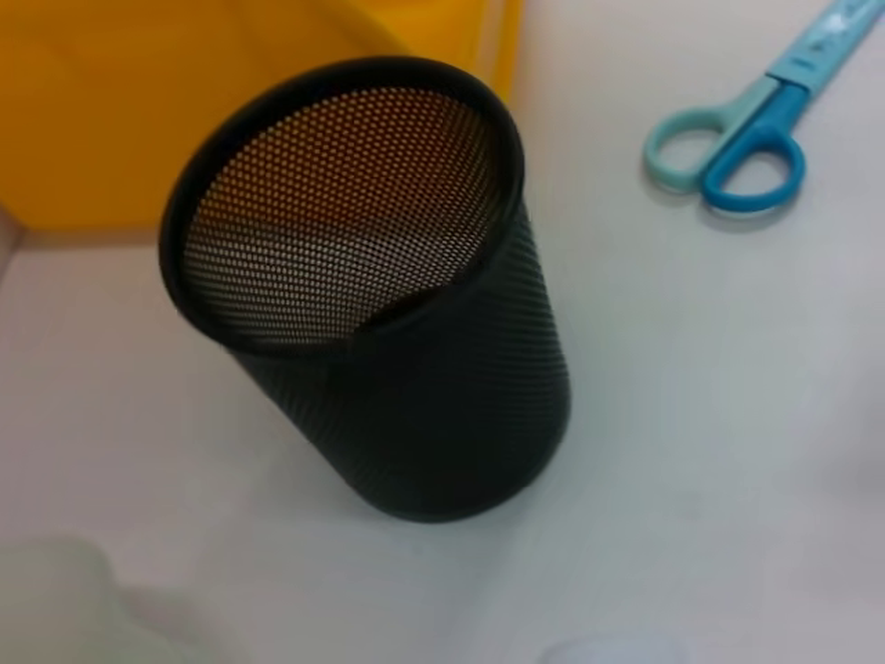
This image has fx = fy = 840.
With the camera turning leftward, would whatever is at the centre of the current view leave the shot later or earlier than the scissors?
Later
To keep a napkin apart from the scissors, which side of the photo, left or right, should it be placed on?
Left
